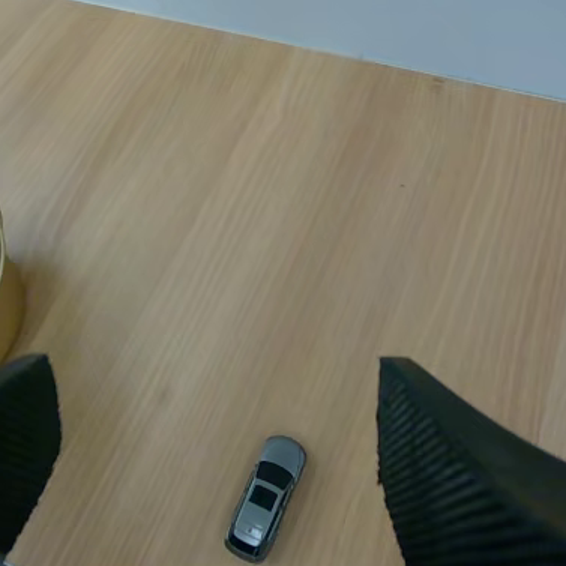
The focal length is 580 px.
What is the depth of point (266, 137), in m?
0.483
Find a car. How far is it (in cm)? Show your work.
Position in the image: (273, 478)
Opposite edges: (245, 489), (285, 506)
Apparent size = √((285 - 245)² + (506 - 489)²) = 43 px
Physical size ≈ 2.4 cm
Depth = focal length · physical size / apparent size = 580 · 2.4 / 43 = 32.4 cm
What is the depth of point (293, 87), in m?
0.509
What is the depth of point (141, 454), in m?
0.362
